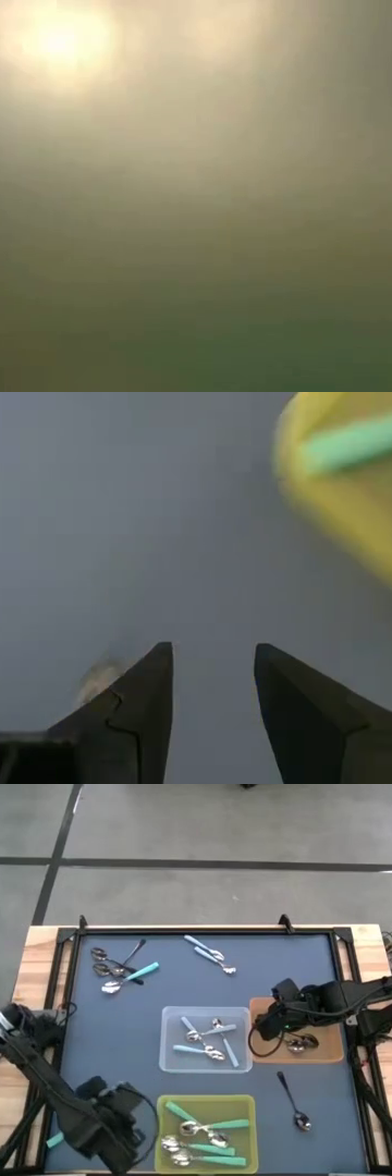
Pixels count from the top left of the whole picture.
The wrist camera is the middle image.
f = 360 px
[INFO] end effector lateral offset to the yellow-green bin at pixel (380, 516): Right 10.0 cm.
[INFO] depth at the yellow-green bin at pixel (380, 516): 19.9 cm.
